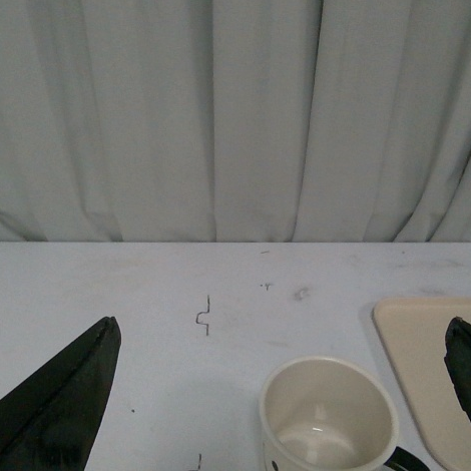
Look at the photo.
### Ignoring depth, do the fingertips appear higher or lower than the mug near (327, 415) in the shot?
Higher

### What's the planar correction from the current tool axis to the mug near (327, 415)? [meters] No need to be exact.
Right 0.07 meters, then down 0.24 meters

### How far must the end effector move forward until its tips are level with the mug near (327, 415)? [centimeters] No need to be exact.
14 centimeters

